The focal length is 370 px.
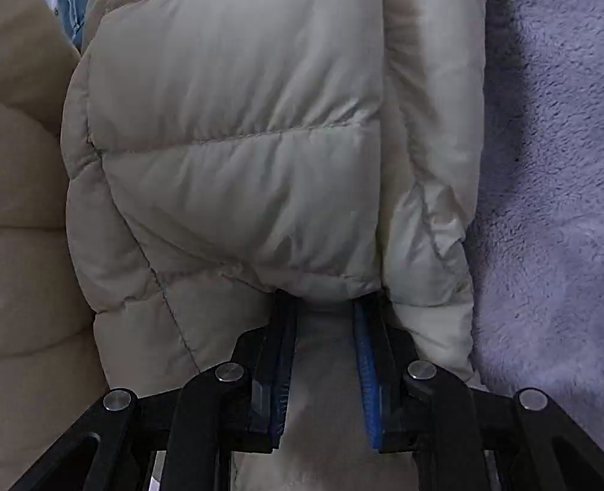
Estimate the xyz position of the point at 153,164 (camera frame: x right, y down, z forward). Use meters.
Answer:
(-0.048, -0.025, 0.110)

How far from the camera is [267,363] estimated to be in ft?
0.288

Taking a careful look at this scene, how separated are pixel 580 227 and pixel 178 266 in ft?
0.398

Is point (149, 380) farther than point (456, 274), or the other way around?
point (149, 380)

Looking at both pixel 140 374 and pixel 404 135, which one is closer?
pixel 404 135

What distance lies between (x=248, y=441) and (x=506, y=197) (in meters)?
0.085

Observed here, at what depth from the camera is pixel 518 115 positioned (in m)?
0.078

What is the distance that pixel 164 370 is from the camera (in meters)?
0.126

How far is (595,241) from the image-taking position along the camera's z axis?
6.8cm

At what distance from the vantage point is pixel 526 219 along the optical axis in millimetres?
81

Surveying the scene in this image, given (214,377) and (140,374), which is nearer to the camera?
(214,377)

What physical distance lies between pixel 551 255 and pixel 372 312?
51 mm

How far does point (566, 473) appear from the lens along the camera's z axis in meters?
0.050

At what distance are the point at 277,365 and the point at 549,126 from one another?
90mm

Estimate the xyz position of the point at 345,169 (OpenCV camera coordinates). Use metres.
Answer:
(0.011, -0.019, 0.089)

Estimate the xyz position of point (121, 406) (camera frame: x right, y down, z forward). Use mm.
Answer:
(-42, 38, 73)

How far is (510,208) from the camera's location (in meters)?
0.084

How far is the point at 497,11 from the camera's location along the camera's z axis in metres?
0.076

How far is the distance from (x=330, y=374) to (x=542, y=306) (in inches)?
2.74

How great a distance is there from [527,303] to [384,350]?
0.039 m

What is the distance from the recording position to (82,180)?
128mm
